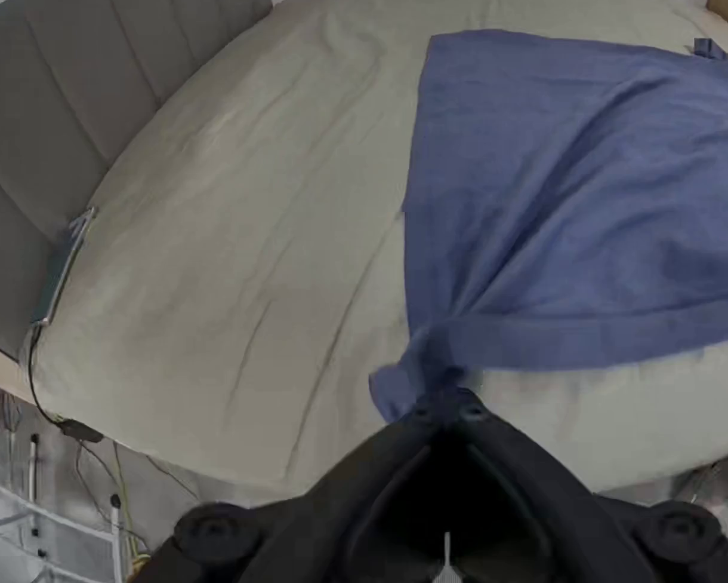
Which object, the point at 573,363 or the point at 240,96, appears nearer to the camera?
the point at 573,363

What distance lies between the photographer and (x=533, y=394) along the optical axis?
149mm

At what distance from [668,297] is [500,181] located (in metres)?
0.139

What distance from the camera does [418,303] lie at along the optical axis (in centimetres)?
19.3

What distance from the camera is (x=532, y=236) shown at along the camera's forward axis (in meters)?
0.183

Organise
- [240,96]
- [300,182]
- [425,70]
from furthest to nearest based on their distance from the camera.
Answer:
[240,96]
[425,70]
[300,182]

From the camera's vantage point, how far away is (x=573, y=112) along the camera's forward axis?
0.233 m

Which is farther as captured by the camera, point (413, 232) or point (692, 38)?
point (692, 38)

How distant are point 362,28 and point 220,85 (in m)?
0.254

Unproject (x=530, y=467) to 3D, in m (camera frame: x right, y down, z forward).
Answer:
(0.034, 0.040, 0.063)

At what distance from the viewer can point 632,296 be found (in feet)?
0.492

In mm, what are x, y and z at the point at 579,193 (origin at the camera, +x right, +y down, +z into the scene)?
(139, -63, 184)

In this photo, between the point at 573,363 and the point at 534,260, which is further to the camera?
the point at 534,260

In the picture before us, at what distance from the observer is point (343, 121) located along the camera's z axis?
308mm

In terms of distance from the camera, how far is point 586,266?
166mm

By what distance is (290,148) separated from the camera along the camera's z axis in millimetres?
307

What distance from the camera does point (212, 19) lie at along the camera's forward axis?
0.573m

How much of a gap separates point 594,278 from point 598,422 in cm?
8.2

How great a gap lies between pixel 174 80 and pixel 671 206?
2.581 ft

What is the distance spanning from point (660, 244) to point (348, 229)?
214 mm

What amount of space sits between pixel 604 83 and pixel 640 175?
16.1cm

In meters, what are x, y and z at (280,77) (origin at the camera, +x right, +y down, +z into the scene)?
(-0.132, -0.291, 0.410)

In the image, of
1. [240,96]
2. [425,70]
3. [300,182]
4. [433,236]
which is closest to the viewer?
[433,236]
